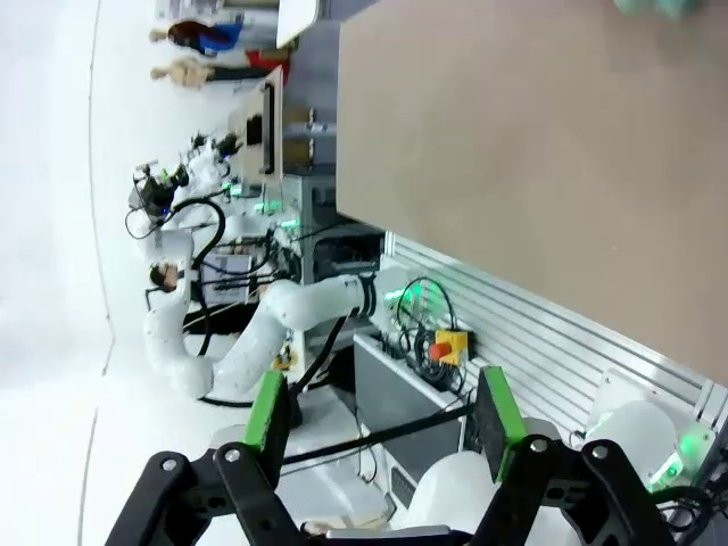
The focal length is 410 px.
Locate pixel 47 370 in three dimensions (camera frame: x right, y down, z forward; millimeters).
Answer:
(-3842, 1111, 3865)

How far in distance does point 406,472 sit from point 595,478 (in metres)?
1.253

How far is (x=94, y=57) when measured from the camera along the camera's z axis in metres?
3.832

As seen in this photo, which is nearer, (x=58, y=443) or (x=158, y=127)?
(x=58, y=443)

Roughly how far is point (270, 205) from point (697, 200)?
8.179ft

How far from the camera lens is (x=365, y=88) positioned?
39.46 inches

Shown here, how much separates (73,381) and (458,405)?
4590 mm

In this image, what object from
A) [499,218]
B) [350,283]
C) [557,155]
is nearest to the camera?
[557,155]

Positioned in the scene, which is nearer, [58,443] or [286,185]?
[286,185]

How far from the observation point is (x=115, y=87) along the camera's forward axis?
13.425 ft

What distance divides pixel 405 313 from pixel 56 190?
5111 mm

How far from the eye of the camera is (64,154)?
4034 millimetres

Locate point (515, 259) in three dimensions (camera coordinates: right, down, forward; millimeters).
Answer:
(236, -29, 619)

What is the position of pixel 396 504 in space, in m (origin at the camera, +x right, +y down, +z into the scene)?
(0.112, 0.802, 1.315)

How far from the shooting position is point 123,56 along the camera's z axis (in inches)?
157.29

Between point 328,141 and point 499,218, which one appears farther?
point 328,141

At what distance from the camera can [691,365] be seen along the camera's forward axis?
1.184 ft

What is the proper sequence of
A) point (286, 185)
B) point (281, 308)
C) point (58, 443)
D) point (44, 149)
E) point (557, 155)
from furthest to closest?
point (44, 149) → point (58, 443) → point (286, 185) → point (281, 308) → point (557, 155)

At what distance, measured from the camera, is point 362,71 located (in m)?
1.008

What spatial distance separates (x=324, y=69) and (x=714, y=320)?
4149 mm

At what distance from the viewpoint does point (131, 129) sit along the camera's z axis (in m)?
4.373

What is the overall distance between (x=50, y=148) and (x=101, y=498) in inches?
162.04

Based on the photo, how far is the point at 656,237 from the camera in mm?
395
